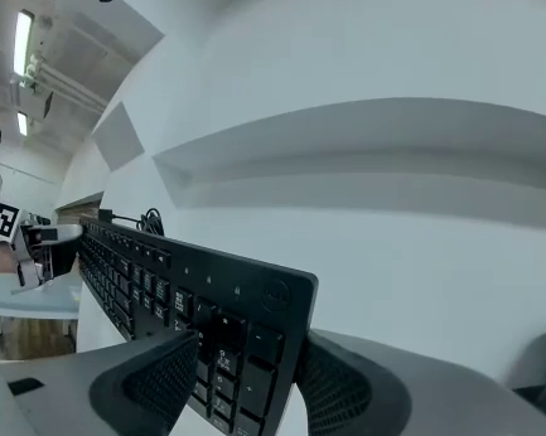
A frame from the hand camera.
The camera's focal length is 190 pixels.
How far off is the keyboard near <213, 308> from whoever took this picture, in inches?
3.8 in
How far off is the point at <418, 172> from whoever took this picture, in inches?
14.9 in
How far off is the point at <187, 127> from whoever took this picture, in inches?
20.9 in
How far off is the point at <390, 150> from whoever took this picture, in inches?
16.2 in
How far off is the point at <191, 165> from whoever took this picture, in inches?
25.2 in
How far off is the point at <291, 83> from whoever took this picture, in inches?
15.3 in
